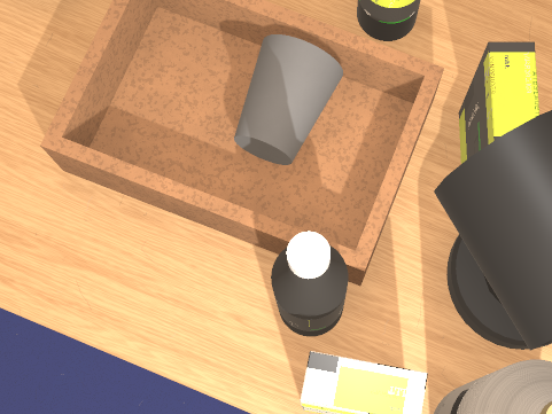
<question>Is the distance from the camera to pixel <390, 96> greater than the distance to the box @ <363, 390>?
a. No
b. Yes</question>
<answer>b</answer>
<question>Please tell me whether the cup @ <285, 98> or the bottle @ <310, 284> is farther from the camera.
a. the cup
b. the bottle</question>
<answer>a</answer>
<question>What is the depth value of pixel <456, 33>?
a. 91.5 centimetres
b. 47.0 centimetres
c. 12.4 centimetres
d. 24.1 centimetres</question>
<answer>a</answer>
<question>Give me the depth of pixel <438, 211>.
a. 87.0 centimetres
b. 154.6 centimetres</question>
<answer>a</answer>
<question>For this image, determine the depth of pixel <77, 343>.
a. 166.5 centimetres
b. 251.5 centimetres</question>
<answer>a</answer>
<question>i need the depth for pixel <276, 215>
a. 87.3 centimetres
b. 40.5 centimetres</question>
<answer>a</answer>
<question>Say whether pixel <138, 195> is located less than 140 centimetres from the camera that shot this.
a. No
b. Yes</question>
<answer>b</answer>
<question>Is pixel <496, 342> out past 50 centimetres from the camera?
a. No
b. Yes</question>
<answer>b</answer>
